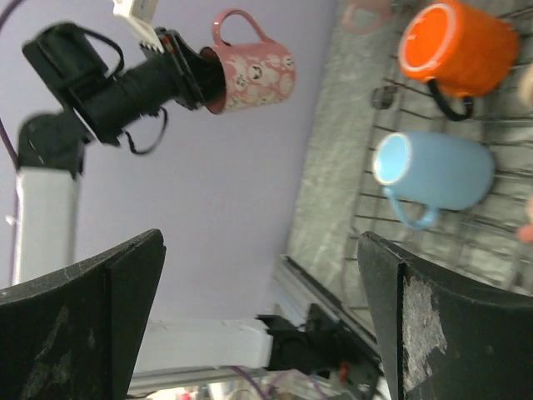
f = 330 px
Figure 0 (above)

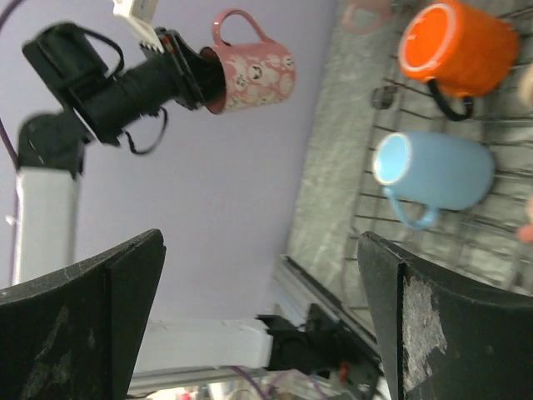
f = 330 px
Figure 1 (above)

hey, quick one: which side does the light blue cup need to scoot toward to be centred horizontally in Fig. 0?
left
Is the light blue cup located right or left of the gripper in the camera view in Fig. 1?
right
